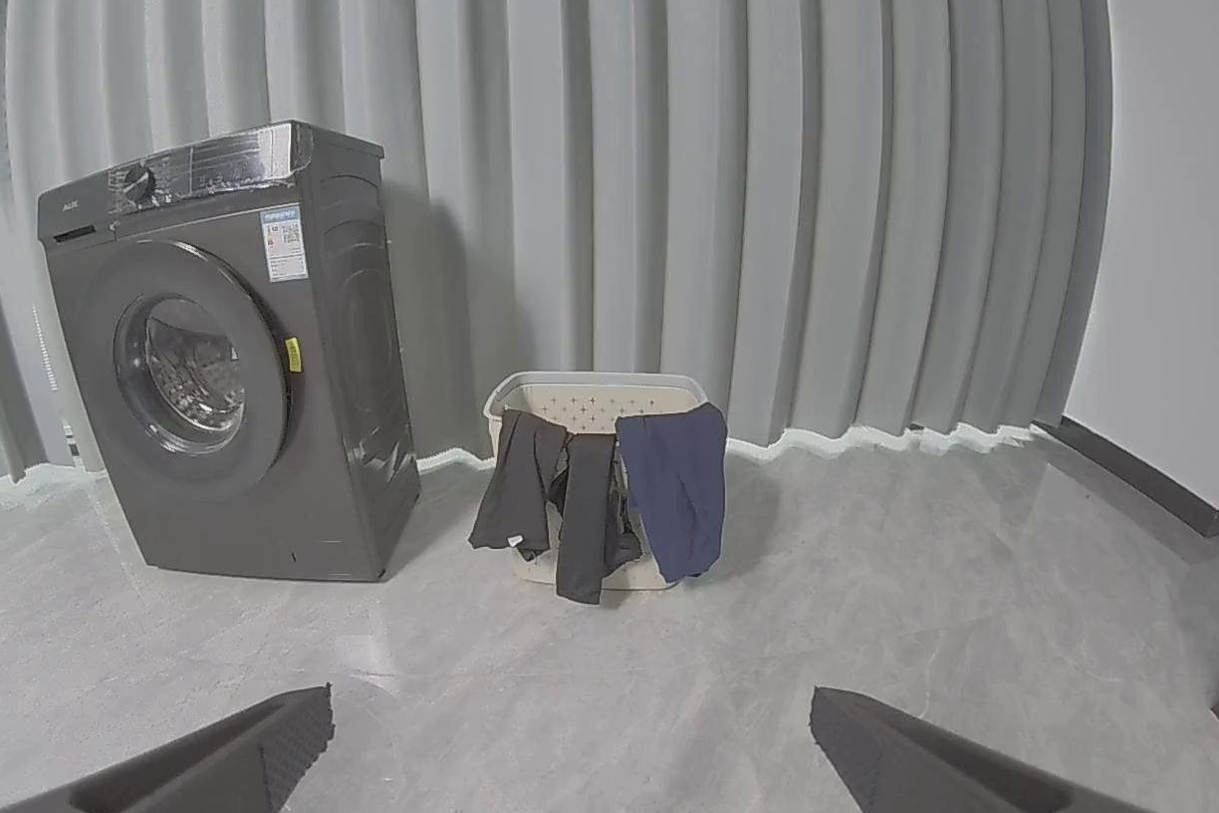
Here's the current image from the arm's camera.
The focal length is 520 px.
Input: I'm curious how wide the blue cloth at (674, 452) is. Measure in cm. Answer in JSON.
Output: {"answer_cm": 14.5}
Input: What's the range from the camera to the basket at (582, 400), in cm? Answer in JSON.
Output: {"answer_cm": 105.6}
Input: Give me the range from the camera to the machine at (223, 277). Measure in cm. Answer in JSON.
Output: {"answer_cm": 67.9}
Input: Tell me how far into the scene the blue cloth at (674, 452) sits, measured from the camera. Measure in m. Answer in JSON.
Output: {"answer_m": 0.774}
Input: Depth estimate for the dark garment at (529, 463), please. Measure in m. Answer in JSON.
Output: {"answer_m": 0.807}
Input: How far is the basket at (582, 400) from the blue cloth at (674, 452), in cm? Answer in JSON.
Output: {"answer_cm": 32.4}
